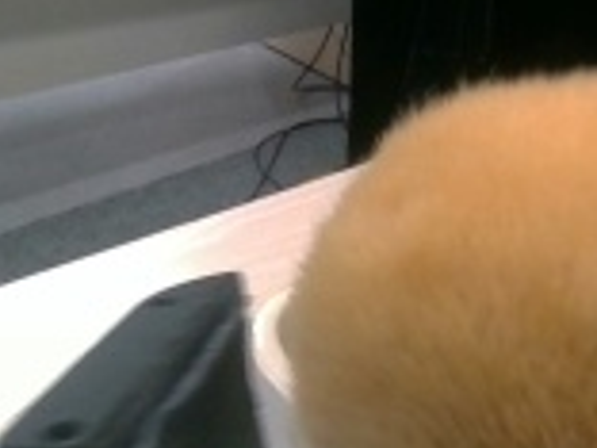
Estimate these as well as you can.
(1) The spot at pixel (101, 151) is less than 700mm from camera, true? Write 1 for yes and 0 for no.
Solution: 0
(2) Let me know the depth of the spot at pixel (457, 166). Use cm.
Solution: 6.1
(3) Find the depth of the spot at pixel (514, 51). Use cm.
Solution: 125.0
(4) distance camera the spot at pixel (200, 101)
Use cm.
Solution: 182.0
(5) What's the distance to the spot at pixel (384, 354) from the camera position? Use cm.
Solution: 6.0
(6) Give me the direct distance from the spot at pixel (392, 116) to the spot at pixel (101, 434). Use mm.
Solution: 1388
